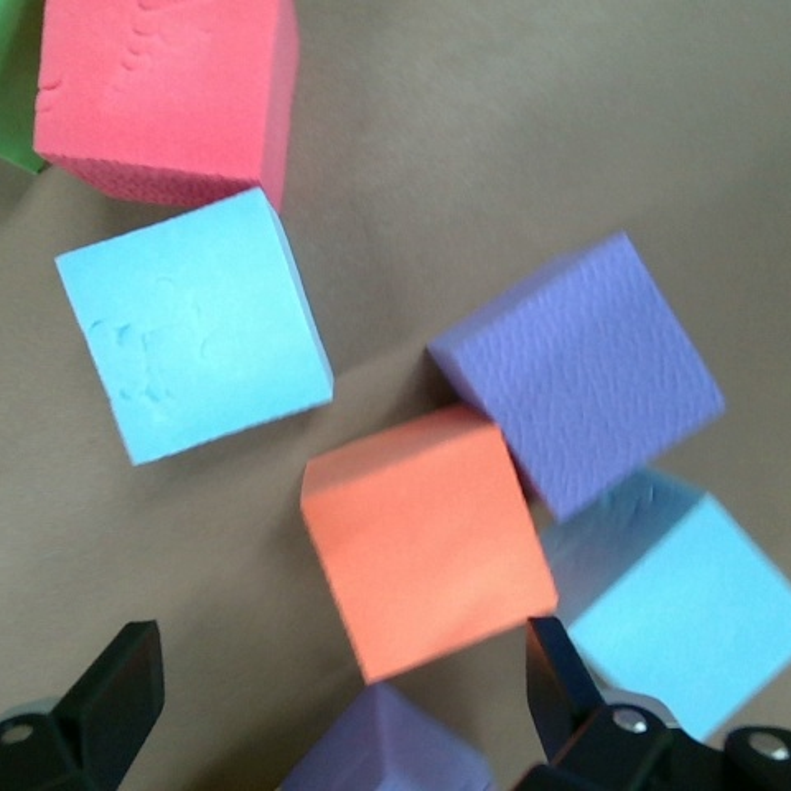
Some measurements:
To tow the orange block at pixel (424,541) farther from the blue block at pixel (688,602), which way should the robot drag it, left or right?
[a] left [b] right
[a] left
To slide the blue block at pixel (688,602) away from the orange block at pixel (424,541), which way should I push it, right or left, from the camera's view?
[a] left [b] right
[b] right
Taking rightward in the camera view as positive, is the sideways position of the purple block at pixel (577,371) minus that of the gripper positive or negative?
[a] negative [b] positive
[b] positive
